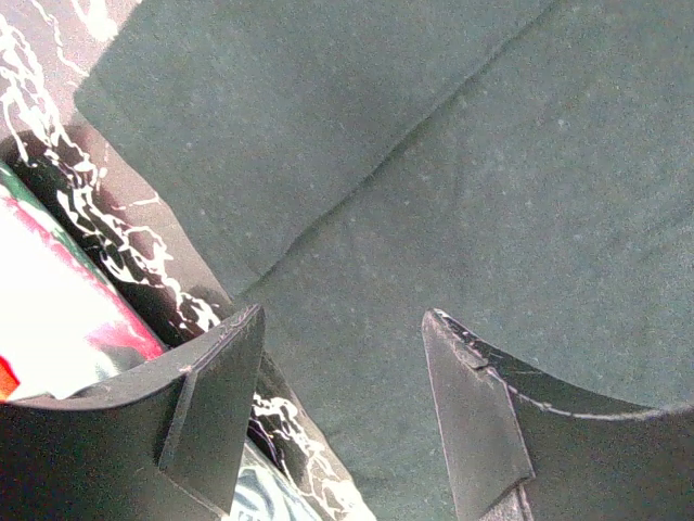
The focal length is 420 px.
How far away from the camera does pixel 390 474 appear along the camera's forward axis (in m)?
0.253

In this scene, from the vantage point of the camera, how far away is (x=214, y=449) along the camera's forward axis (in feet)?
0.327

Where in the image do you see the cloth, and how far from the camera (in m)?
(487, 163), 0.186 m

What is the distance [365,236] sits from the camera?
8.47 inches

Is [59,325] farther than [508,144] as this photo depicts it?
Yes

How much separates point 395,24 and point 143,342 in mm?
229

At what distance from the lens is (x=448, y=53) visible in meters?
0.178

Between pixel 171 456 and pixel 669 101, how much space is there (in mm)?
198

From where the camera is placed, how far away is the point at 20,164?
0.288 m

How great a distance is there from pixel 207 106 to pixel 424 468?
23.4cm

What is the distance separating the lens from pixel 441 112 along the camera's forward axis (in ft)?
0.611

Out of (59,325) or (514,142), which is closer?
(514,142)

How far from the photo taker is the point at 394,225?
0.208 metres

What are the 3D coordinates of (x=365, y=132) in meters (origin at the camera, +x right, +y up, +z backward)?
(0.008, 0.062, -0.199)

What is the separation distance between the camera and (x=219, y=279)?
0.829 ft

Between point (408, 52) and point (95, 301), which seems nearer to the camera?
point (408, 52)

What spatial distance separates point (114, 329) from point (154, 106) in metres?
0.139

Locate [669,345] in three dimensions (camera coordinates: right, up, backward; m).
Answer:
(0.139, -0.035, -0.181)
